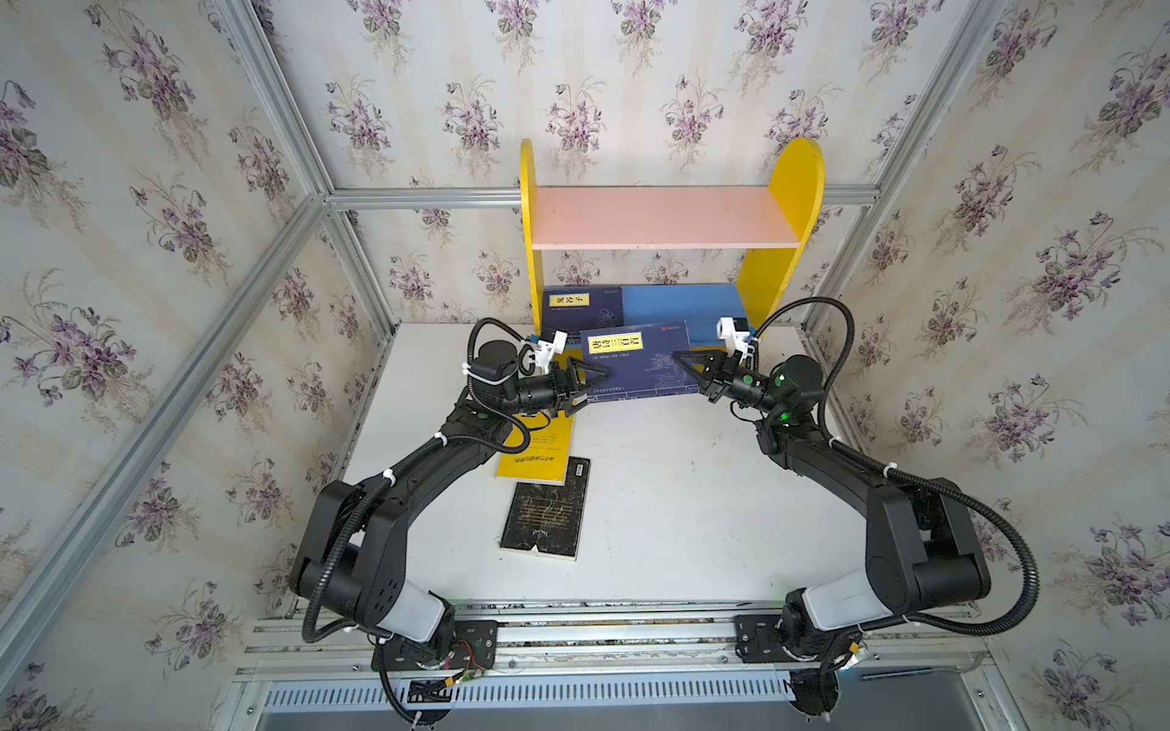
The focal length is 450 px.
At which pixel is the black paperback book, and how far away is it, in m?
(543, 518), 0.866 m
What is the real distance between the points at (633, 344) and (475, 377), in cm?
27.7
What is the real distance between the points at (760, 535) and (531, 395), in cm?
54.2
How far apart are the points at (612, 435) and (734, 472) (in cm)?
27.8
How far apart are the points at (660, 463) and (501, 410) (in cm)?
44.1
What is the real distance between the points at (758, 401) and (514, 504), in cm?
50.6
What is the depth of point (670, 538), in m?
0.86
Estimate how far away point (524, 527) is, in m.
0.86
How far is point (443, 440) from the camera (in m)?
0.56
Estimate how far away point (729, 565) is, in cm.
84.1
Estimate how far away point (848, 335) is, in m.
0.67
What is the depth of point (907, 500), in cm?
46.5
